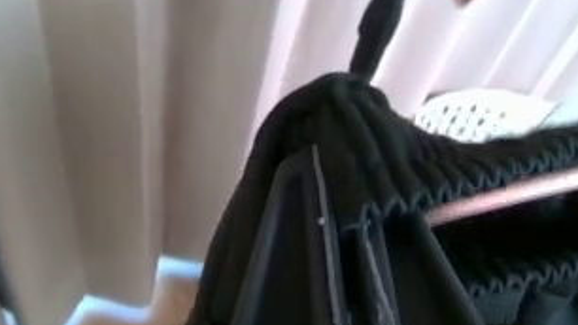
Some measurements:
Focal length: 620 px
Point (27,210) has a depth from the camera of 817 mm.
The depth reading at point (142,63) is 723 mm.
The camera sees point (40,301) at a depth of 977 mm.
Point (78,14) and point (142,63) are 92 mm apart.
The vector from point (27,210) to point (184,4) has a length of 342 mm.
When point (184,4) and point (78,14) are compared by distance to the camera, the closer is point (78,14).
